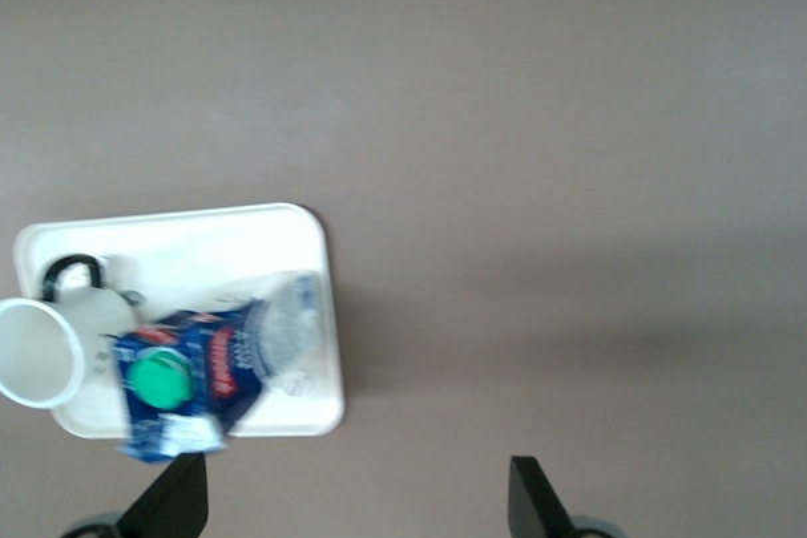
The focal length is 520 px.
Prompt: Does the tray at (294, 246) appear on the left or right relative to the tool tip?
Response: Left.

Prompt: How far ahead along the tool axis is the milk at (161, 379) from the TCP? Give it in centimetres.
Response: Roughly 12 cm.

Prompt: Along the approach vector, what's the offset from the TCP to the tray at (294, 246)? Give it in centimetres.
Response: Something like 31 cm.

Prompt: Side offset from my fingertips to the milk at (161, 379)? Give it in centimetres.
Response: 12 cm to the left.

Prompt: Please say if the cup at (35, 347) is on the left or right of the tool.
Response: Looks like left.

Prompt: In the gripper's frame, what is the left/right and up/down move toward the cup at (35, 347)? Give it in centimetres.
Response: It's 32 cm to the left and 3 cm down in the gripper's frame.

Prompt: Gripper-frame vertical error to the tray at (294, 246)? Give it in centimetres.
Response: You'd move 6 cm up.

